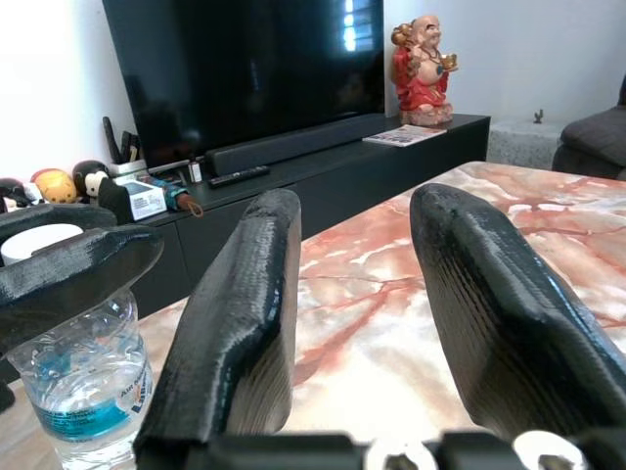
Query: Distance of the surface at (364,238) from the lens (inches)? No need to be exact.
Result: 17 in
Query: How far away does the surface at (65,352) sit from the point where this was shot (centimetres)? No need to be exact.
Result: 17 cm
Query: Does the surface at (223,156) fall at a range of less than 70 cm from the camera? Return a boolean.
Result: false
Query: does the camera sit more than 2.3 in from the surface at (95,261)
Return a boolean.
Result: true
